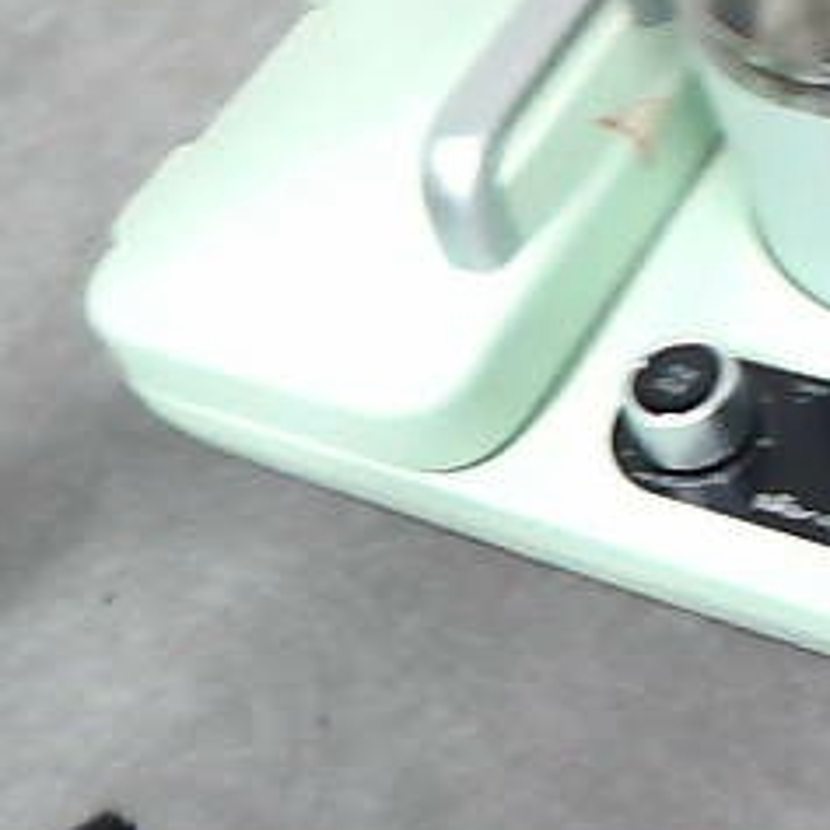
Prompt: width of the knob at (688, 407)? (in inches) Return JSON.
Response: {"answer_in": 1.4}

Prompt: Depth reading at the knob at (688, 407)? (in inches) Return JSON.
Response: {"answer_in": 16.4}

